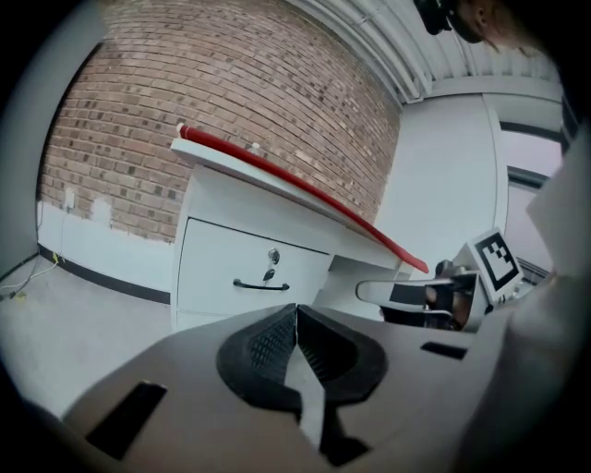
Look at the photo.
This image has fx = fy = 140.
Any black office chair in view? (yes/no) no
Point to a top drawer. (250, 268)
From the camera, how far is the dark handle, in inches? 9.7
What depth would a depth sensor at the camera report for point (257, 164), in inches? 5.8
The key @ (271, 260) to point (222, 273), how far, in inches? 3.7
